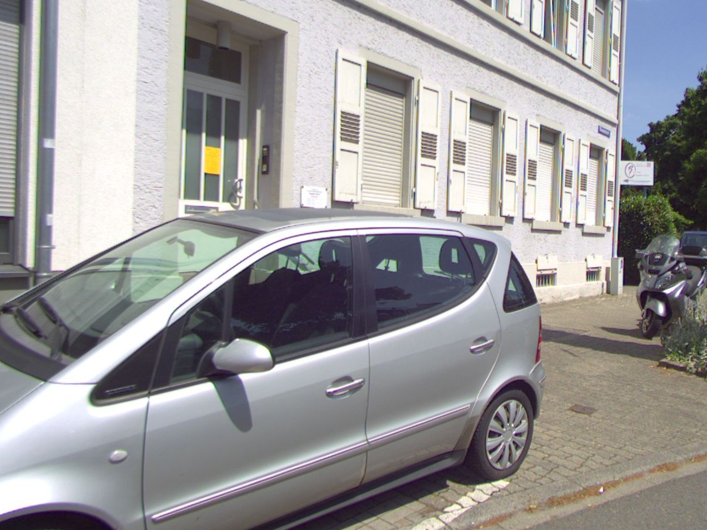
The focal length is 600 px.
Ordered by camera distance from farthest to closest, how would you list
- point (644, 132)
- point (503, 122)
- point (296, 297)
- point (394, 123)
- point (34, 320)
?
1. point (644, 132)
2. point (503, 122)
3. point (394, 123)
4. point (296, 297)
5. point (34, 320)

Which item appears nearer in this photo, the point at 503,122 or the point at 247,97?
the point at 247,97

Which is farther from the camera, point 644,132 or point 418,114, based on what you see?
point 644,132

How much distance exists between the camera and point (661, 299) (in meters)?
8.33

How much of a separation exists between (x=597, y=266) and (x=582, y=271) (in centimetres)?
83

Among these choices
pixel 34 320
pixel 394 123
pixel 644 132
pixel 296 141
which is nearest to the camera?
pixel 34 320

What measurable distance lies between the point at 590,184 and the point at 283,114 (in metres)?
9.56

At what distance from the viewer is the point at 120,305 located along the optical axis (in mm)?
2713

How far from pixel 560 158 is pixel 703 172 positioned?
3526 centimetres

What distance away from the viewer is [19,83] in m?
5.31

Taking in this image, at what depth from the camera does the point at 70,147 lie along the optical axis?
215 inches

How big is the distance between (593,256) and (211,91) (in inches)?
400

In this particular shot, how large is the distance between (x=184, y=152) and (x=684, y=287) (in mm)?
7088

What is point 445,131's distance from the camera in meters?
9.41

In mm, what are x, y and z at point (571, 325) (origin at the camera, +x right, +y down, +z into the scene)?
(3444, 920, 9258)

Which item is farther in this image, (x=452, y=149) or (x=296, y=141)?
(x=452, y=149)

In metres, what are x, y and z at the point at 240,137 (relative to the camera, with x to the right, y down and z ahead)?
(-1.38, -1.52, 7.51)

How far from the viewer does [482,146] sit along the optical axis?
10.5 m

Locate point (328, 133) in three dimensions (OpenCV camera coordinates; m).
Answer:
(-0.30, -1.62, 7.66)

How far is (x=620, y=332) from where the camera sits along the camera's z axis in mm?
8766

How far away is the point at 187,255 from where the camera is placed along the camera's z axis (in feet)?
9.37

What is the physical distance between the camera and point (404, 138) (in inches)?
351

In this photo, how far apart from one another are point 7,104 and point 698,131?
48.6 metres
